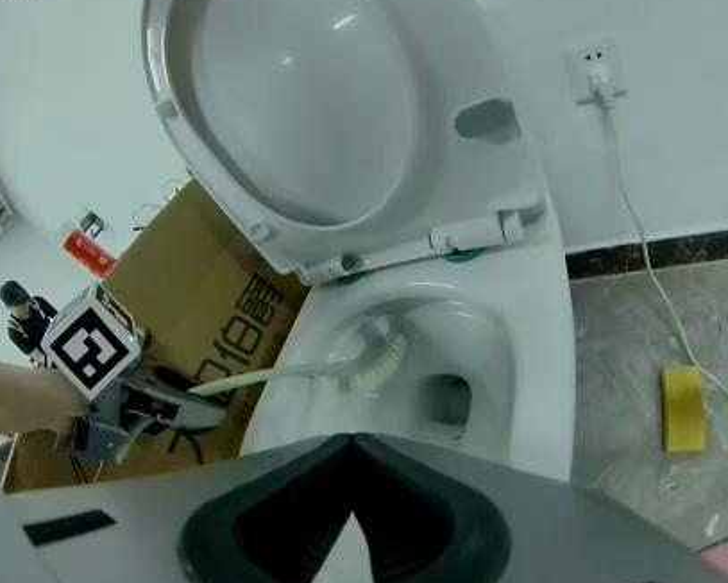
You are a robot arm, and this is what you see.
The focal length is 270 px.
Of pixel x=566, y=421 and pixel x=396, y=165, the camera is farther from pixel x=396, y=165.
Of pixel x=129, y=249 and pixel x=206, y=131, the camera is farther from pixel x=129, y=249.
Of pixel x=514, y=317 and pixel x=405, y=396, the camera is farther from pixel x=405, y=396.
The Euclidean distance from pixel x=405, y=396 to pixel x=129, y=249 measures 474mm.
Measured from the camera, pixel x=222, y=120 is 256mm away.
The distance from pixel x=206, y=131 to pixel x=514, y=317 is 376mm.
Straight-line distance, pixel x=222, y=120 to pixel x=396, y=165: 207mm.
